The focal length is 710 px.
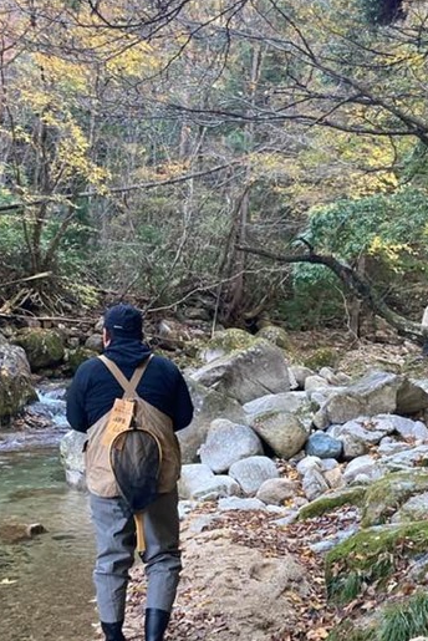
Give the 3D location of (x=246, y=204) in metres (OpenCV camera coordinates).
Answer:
(0.86, -2.99, 18.40)

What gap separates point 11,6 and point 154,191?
32.2ft

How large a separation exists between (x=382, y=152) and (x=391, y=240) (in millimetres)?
2242

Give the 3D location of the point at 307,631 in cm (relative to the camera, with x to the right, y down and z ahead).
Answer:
(55, 181, 407)

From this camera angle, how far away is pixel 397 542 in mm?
4300

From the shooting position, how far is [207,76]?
6327 millimetres

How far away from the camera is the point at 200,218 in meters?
18.7

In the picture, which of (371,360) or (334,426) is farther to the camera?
(371,360)

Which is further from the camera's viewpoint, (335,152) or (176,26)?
(335,152)

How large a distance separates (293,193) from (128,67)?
391 inches

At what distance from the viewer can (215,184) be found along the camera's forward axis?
17826 millimetres

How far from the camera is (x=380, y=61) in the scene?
21.2 feet

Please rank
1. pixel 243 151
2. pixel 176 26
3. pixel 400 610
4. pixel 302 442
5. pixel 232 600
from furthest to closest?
pixel 243 151, pixel 302 442, pixel 176 26, pixel 232 600, pixel 400 610

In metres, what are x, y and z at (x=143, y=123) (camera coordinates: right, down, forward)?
(-0.73, -2.03, 7.39)

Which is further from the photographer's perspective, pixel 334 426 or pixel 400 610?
pixel 334 426

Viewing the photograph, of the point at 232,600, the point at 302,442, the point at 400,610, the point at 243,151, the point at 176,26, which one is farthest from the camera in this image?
the point at 243,151

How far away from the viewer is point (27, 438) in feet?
37.5

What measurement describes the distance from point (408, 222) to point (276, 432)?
449 cm

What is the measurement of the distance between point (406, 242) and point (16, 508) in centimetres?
1040

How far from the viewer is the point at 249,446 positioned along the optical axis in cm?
889

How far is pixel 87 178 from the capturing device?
16.4m

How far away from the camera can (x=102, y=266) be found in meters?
19.1

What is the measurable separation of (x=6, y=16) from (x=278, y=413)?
7764mm
